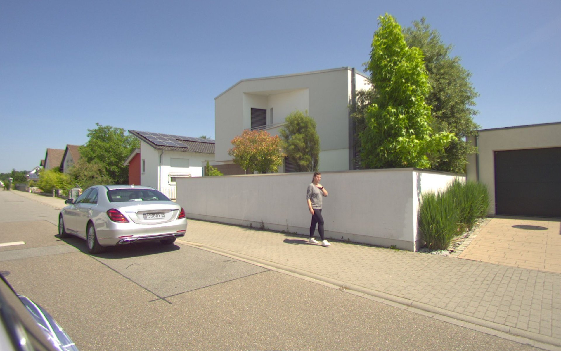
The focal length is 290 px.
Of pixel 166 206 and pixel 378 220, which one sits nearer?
pixel 166 206

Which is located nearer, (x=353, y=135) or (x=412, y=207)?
(x=412, y=207)

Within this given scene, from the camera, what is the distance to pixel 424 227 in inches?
257

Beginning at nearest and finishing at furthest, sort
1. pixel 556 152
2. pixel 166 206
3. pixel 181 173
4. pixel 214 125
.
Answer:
1. pixel 166 206
2. pixel 556 152
3. pixel 214 125
4. pixel 181 173

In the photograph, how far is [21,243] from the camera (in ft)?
25.9

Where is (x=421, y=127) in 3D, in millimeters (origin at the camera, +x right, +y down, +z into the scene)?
(3359, -1049, 6747)

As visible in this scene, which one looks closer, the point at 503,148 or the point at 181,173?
the point at 503,148

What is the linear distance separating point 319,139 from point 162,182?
62.4 feet

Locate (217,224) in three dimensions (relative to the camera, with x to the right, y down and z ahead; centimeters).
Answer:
(-217, 182, 1088)

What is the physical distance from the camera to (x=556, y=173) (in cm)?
929

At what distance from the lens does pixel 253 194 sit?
979 cm

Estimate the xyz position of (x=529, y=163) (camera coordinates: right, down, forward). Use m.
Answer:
(8.48, -0.35, 9.77)

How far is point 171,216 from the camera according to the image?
19.2ft

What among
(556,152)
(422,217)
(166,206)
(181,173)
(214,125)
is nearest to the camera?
(166,206)

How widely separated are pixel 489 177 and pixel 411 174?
5967 mm

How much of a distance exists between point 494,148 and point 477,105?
155 centimetres

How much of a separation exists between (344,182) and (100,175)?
35.5 metres

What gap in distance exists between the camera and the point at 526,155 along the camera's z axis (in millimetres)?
9827

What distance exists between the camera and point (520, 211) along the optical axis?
988 cm

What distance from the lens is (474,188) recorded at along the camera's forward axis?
25.9 ft

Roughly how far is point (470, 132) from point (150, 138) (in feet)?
80.6

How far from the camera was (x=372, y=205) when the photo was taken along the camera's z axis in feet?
22.6

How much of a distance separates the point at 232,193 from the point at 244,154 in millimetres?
1848
